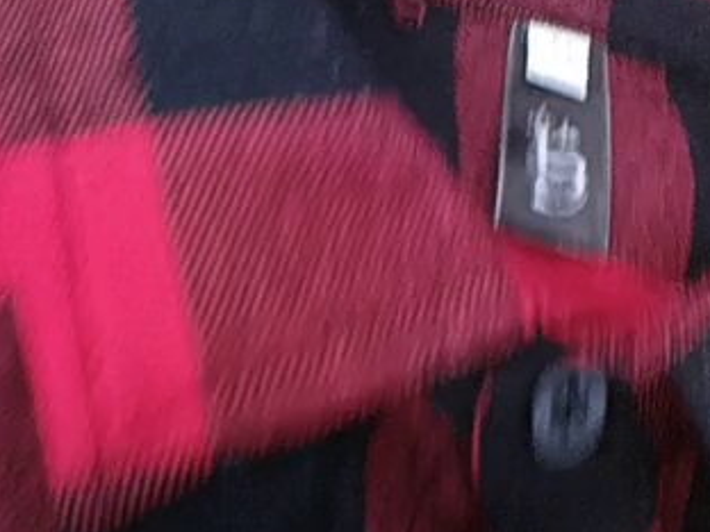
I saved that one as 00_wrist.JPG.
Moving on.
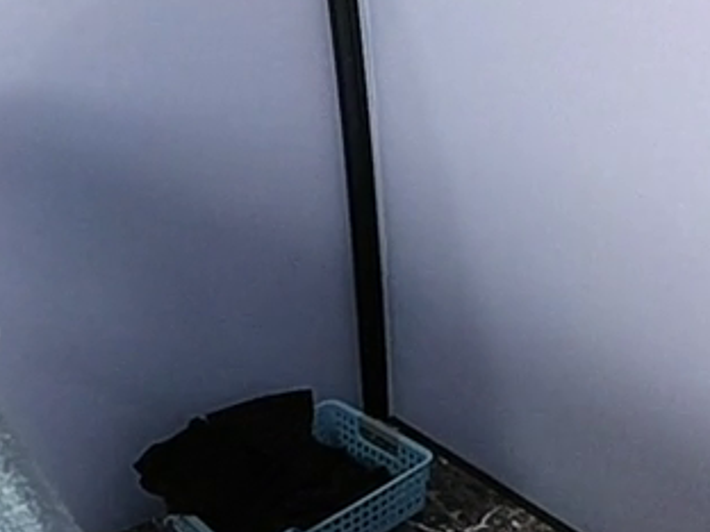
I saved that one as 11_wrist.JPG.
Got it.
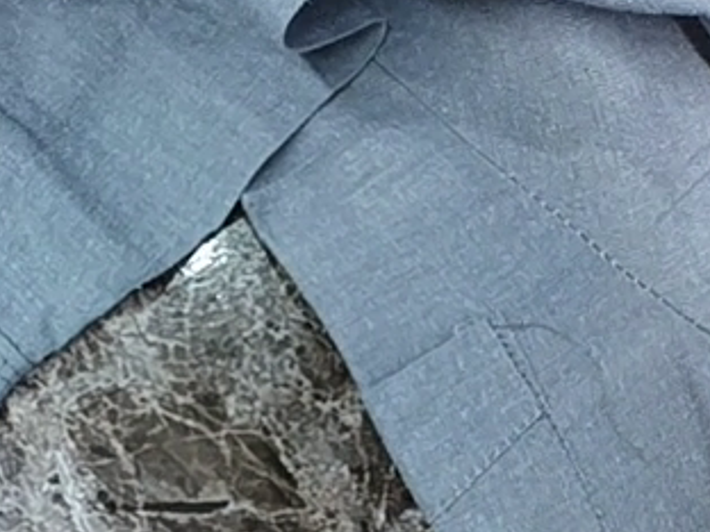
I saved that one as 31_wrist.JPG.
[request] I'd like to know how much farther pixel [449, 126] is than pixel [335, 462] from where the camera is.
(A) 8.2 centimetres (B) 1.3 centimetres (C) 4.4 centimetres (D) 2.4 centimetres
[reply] D
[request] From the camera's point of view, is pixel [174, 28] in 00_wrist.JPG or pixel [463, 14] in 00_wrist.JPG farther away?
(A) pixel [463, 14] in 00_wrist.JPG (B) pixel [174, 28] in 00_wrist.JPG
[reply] A
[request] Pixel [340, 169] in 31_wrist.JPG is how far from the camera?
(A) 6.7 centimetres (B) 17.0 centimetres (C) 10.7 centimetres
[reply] B
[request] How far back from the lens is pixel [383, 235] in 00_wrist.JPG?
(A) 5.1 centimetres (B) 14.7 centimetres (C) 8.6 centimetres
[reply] C
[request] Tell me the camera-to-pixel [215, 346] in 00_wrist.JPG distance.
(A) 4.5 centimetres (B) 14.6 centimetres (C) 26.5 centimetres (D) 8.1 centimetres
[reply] D
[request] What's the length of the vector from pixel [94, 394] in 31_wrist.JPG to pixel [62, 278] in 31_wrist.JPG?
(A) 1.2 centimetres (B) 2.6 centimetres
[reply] B
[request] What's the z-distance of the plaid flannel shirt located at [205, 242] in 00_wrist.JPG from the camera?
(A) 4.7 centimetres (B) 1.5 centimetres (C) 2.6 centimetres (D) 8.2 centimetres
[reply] D
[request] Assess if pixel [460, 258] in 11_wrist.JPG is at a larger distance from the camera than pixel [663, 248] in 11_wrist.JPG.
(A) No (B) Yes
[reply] B
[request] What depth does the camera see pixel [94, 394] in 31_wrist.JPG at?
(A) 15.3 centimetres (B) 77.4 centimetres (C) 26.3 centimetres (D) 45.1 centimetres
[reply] A
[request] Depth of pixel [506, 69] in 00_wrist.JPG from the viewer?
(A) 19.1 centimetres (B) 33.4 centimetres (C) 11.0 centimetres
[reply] C
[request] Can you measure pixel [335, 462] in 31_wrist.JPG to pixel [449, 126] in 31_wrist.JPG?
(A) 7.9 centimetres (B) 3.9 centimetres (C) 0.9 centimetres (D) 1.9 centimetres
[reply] A
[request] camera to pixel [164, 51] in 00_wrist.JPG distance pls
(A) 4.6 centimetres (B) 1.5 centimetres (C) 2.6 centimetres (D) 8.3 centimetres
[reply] D
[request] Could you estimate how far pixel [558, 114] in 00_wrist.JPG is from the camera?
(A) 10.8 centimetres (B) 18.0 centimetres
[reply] A
